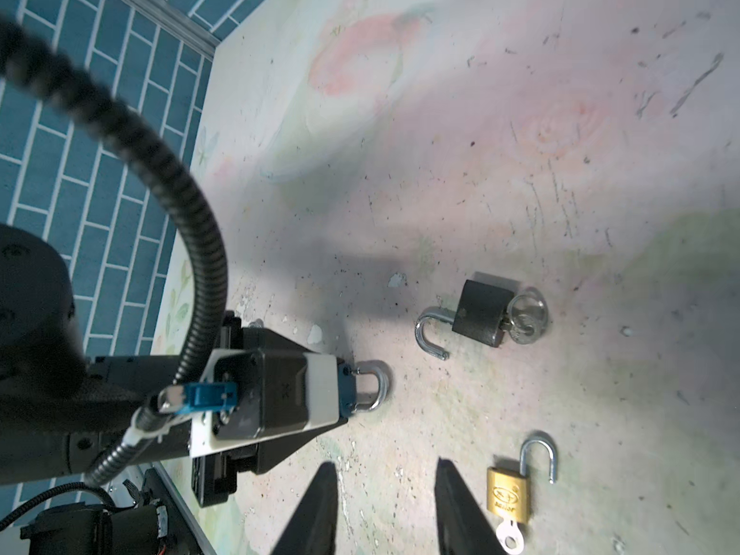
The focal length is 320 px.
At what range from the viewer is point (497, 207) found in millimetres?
205

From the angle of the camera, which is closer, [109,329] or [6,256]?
[6,256]

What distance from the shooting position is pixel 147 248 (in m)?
0.673

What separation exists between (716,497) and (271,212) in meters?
0.414

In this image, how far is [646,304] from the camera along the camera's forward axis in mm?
145

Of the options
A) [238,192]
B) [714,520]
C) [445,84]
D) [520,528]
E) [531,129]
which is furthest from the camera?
[238,192]

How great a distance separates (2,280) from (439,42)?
0.295m

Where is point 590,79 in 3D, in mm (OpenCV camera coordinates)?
(124, -104, 182)

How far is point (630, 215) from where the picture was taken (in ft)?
0.512

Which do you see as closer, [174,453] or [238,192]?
[174,453]

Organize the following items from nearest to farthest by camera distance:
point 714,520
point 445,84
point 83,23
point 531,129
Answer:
point 714,520 < point 531,129 < point 445,84 < point 83,23

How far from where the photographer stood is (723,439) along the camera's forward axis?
0.120m

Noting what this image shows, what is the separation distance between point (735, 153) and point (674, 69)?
0.166ft

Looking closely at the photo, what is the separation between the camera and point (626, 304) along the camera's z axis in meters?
0.150

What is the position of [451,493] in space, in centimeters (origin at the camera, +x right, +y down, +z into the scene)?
(2.0, 4.9, 7.5)

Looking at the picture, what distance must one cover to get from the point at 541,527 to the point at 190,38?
0.907m

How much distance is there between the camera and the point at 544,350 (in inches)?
6.70

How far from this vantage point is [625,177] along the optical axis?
16.1 centimetres

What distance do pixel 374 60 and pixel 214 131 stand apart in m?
0.401

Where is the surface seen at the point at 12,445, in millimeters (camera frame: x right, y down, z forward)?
(-154, 68, 141)

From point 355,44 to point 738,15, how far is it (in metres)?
0.294

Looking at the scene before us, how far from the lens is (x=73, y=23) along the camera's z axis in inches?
23.03

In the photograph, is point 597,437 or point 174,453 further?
point 174,453
